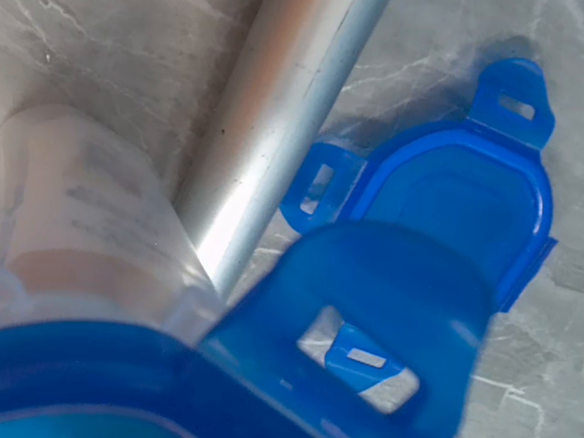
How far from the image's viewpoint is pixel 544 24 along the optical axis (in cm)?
24.2

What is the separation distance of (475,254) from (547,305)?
64 millimetres

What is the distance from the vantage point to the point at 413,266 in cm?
7.8

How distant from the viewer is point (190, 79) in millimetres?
199

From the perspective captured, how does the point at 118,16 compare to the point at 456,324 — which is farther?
the point at 118,16

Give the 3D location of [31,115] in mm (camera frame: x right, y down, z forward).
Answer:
(-87, -33, 173)

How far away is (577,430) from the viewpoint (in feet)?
1.117

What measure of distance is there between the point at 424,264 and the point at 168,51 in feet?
0.460

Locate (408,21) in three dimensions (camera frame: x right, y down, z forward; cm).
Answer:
(3.7, -6.6, 22.1)

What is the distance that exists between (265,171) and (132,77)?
0.056 m

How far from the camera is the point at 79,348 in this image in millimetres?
61

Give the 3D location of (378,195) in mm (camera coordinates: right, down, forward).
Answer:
(28, -8, 226)

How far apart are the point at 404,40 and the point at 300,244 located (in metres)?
0.166

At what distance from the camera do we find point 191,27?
0.192m

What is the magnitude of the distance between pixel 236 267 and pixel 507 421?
181 mm

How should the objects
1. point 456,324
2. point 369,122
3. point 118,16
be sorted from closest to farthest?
point 456,324
point 118,16
point 369,122

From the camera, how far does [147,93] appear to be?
0.194m

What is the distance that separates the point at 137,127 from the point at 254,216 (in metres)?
0.052

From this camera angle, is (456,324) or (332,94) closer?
(456,324)

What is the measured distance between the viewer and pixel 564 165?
0.271 m

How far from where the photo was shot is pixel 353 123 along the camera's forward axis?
0.229 meters

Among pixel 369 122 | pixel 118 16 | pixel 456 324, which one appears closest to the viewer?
pixel 456 324
